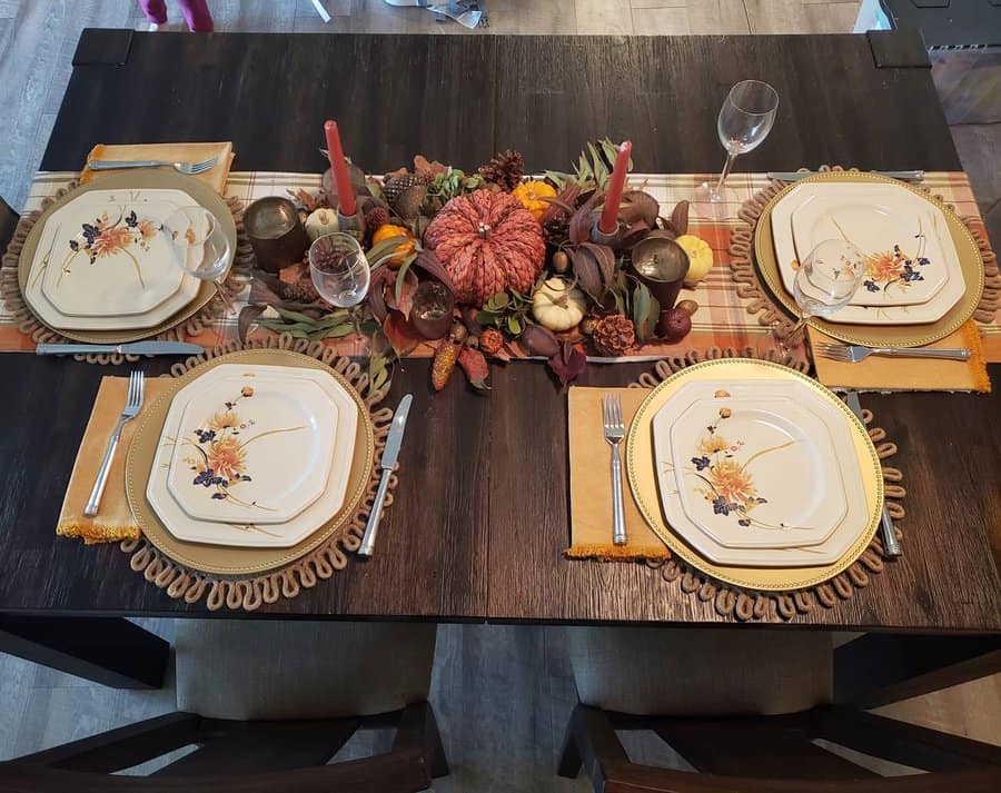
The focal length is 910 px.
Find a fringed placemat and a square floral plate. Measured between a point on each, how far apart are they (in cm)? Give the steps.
Fringed placemat: at (306, 563), depth ≈ 114.4 cm
Square floral plate: at (759, 474), depth ≈ 117.3 cm
Difference in the image plane ≈ 58.5 cm
Depth difference = 117.3 - 114.4 = 2.9 cm
Straight-line distance = sqrt(difference in the image plane^2 + depth difference^2) = sqrt(58.5^2 + 2.9^2) = 58.6 cm
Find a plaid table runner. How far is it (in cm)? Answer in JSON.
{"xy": [709, 296], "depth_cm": 132.7}
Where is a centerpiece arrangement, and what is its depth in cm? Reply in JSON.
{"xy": [494, 263], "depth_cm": 121.9}
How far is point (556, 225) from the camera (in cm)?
127.9
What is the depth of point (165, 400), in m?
1.233
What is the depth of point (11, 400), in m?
1.248
